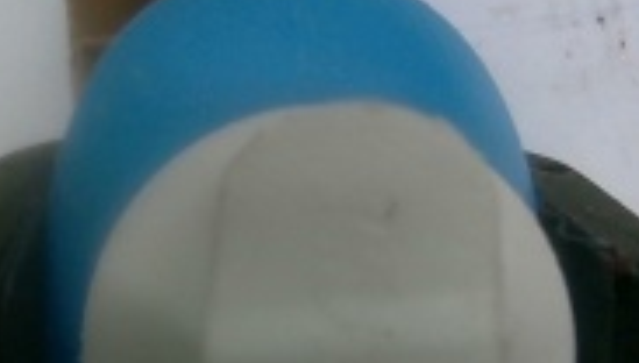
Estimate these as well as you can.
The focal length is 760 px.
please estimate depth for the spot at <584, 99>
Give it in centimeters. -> 42.9cm
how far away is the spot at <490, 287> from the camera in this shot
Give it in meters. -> 0.061m
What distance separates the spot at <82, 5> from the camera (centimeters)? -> 27.4cm
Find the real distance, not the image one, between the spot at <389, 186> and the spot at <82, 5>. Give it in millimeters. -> 241mm
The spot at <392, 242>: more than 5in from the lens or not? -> no
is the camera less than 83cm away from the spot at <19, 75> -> yes
